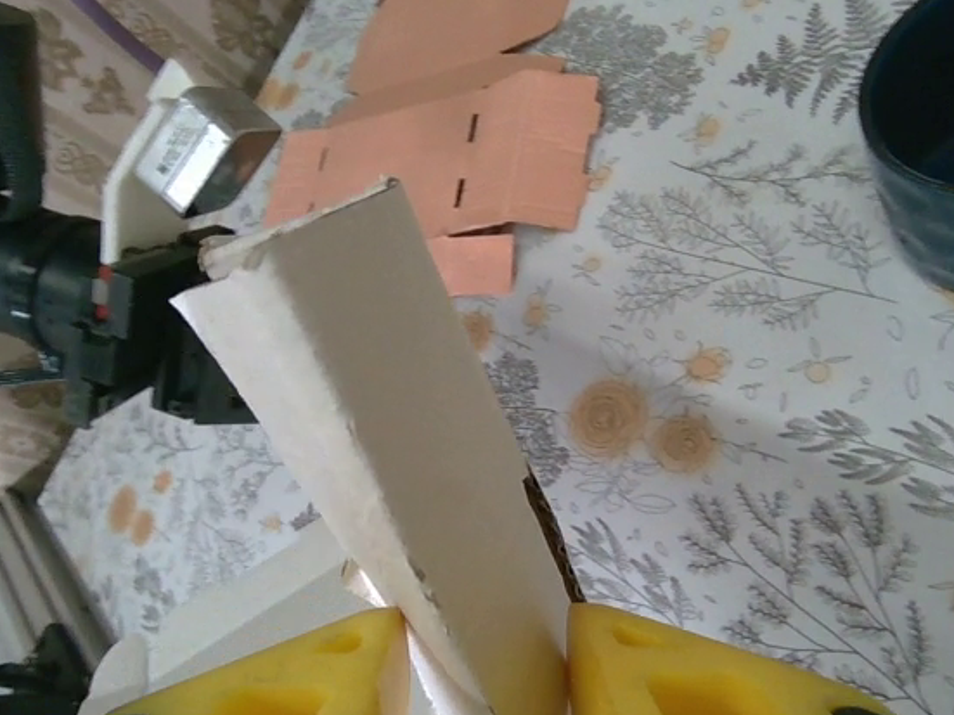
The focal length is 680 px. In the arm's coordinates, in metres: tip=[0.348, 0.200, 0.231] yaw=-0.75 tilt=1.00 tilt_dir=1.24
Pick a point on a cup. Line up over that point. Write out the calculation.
Cup: at (946, 78)
Going straight down, the gripper lands at: (488, 637)
Offset right in the image: about 0.104 m
Offset up in the image: about 0.191 m
Image right, in the arm's axes = (cos(yaw), sin(yaw)) = (cos(-0.75), sin(-0.75)) = (0.732, -0.682)
Image up, in the arm's axes = (-sin(yaw), cos(yaw)) = (0.682, 0.732)
Move = offset right * image right + offset up * image up = 0.104 * (0.732, -0.682) + 0.191 * (0.682, 0.732) = (0.206, 0.069) m
New position = tip + move = (0.348, 0.200) + (0.206, 0.069) = (0.554, 0.269) m
Distance to move = sqrt(0.206^2 + 0.069^2) = 0.217 m
Lined up already (within 0.02 m)? 0.217 >= 0.02, so no
